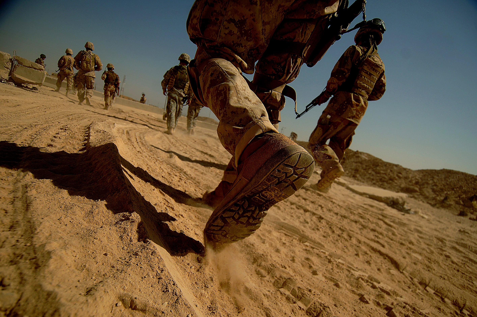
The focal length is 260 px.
[request] The camouflage jacket seen at <355, 83>: how wide?
[reply] roughly 0.53 m
[request] How long is the soldier seen at <348, 100> at its longest point?
[reply] roughly 1.74 m
[request] Determine whether the soldier seen at <348, 100> is narrower than 0.64 m. (Y/N)
[reply] Y
